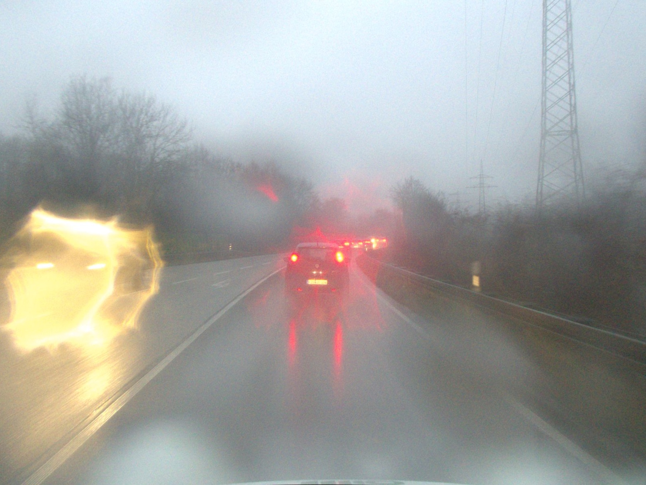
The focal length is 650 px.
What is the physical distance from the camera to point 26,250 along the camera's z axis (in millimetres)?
22626

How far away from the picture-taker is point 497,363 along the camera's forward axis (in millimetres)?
8708

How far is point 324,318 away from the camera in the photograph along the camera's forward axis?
1540 centimetres

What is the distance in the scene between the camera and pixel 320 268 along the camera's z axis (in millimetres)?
15468

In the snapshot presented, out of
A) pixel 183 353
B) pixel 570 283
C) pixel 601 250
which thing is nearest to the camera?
pixel 183 353

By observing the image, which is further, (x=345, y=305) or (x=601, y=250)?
(x=345, y=305)

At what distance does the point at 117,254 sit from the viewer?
1832 centimetres

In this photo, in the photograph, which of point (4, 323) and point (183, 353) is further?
point (4, 323)

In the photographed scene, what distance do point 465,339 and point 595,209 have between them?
649 cm

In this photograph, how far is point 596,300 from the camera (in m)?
13.8

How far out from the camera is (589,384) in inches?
276

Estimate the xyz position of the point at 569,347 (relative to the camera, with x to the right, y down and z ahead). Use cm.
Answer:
(323, 131, 855)

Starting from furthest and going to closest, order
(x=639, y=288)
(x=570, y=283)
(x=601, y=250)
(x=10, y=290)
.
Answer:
1. (x=10, y=290)
2. (x=570, y=283)
3. (x=601, y=250)
4. (x=639, y=288)

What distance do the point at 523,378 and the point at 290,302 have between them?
8.42 m

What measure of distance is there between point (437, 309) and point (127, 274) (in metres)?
9.06

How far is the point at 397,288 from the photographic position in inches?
802

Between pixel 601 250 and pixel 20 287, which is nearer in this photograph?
pixel 601 250

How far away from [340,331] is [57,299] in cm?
796

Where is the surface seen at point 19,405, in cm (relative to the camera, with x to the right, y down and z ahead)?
(-283, 144, 606)

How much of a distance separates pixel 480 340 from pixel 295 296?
623cm

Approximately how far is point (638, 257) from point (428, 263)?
2148cm

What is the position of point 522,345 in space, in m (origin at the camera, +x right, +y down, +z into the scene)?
(2.88, 1.42, 9.44)

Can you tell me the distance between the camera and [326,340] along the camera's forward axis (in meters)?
15.4
